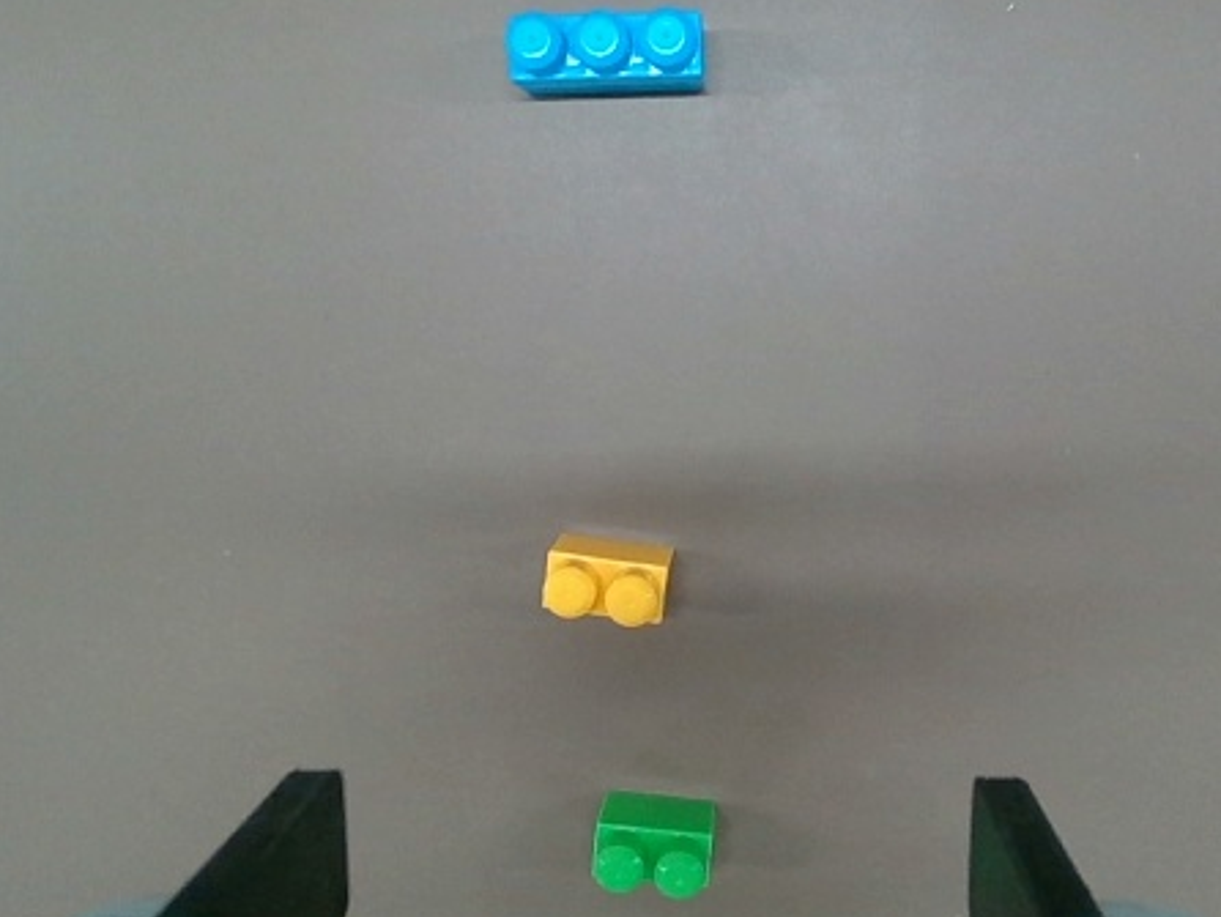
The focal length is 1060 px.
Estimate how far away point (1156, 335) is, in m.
0.566
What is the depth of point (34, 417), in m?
0.577
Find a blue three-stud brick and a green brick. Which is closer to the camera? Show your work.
Blue three-stud brick: at (606, 50), depth ~ 51.0 cm
Green brick: at (658, 841), depth ~ 56.4 cm
Comparison: 51.0 < 56.4
Closer: blue three-stud brick
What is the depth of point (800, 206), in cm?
55.9
